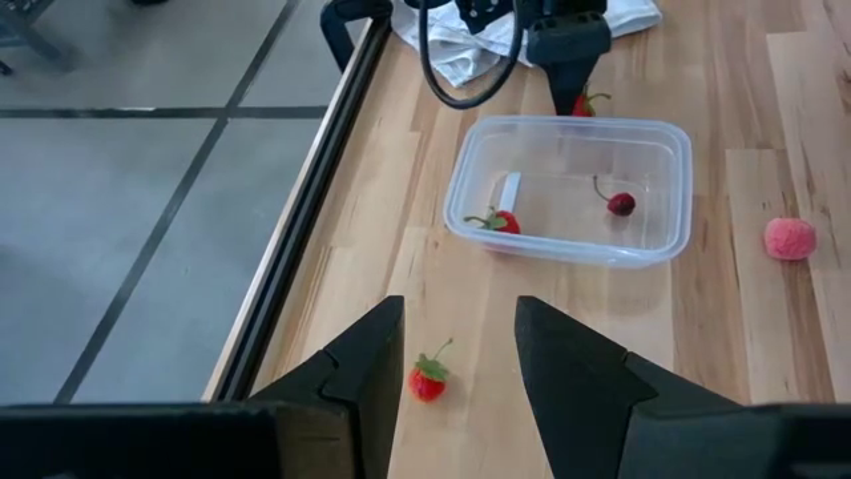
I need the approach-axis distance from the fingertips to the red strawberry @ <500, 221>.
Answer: 25.7 cm.
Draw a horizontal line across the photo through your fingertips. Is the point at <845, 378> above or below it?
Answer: Below.
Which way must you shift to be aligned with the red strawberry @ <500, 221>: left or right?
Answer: Right.
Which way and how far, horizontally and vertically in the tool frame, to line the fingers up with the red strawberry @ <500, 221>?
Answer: 5.0 cm right, then 5.3 cm down.
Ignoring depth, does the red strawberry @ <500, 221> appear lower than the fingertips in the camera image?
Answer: No.
